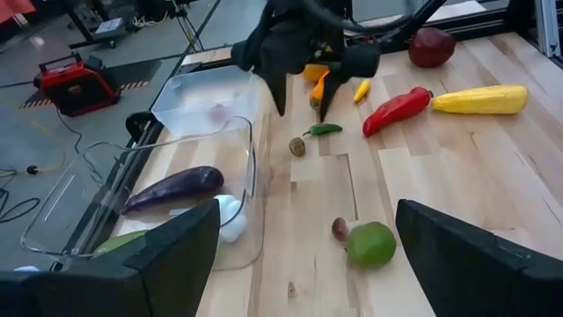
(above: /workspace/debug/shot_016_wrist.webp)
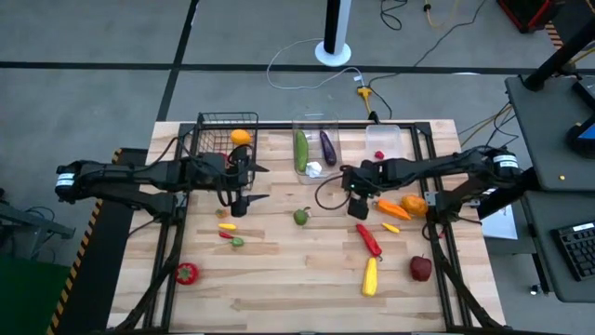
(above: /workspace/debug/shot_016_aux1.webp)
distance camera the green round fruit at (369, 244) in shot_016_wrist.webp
Roughly 29.1 cm.
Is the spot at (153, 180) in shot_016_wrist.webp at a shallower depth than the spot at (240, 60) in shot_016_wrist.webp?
Nope.
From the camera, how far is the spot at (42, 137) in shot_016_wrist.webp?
Roughly 238.8 cm.
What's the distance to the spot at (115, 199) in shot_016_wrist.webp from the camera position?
Roughly 44.5 cm.
